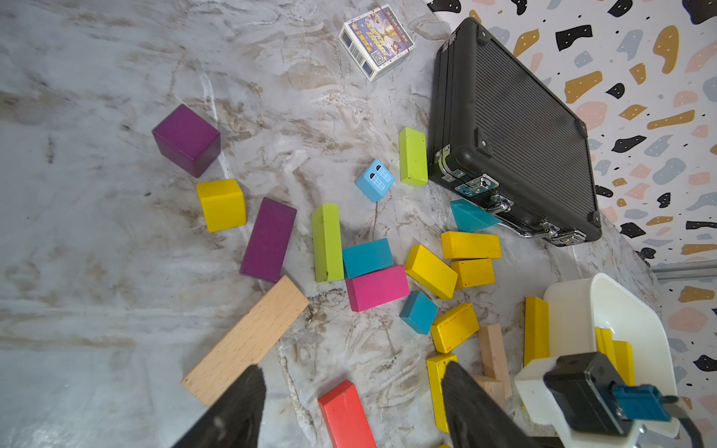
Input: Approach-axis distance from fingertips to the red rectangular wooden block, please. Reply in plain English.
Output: Along the tool axis, the red rectangular wooden block sits beyond the tool tip by 5.2 centimeters.
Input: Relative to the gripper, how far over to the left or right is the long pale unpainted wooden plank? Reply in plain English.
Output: The horizontal offset in the image from the tool tip to the long pale unpainted wooden plank is 7.4 centimeters left.
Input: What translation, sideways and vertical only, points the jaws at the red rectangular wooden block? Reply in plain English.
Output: The lateral and vertical move bringing the gripper in line with the red rectangular wooden block is 0.7 centimeters left and 11.9 centimeters down.
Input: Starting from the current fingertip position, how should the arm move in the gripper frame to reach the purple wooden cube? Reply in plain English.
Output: Relative to the jaws and in their own frame, the purple wooden cube is 11.4 centimeters left, 6.4 centimeters up and 11.7 centimeters forward.
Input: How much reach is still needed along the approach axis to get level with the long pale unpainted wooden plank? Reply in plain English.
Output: Counting only the direction the gripper points, the long pale unpainted wooden plank is ahead of the jaw tips by 6.3 centimeters.
